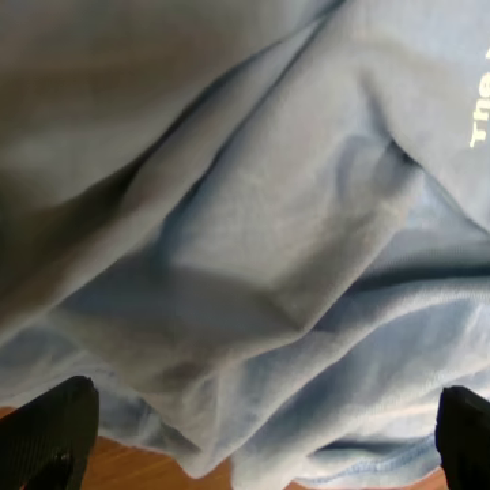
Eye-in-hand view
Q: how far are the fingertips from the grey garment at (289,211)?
6.7 centimeters
